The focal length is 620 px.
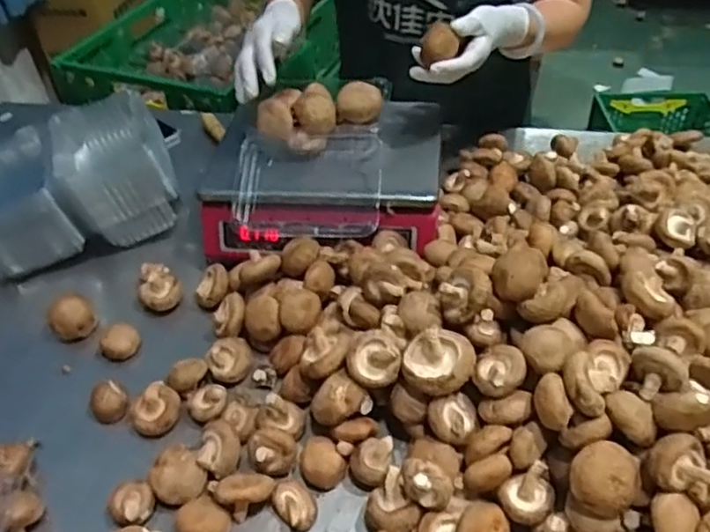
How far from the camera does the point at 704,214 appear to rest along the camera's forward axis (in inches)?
28.06

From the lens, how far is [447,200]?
0.851 m

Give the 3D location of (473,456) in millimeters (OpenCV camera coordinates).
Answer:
(104, 168, 548)

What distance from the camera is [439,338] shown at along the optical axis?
0.572 metres

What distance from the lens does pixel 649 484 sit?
0.515 m

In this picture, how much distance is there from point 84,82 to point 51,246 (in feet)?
1.839

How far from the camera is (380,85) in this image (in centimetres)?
79.8

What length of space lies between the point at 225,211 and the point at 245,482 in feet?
1.135

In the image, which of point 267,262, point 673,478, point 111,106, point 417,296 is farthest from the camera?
point 111,106

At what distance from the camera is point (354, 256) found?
0.706m

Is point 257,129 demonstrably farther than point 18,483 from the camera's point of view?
Yes

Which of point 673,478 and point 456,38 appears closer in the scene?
point 673,478

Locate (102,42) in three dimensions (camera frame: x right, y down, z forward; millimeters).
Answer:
(-531, -469, 1309)

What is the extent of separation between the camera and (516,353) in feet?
1.869

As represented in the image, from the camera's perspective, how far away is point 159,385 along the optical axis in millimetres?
648

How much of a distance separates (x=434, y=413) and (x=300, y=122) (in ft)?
1.299

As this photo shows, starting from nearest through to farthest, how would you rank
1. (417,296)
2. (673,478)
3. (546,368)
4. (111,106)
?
(673,478) < (546,368) < (417,296) < (111,106)

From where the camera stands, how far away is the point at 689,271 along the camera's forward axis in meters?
0.642

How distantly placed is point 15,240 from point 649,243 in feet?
2.482

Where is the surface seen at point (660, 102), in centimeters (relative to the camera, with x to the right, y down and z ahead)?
(109.1, -58.4, 222.6)

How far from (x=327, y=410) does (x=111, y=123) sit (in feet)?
1.825

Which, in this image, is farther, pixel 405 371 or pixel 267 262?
pixel 267 262
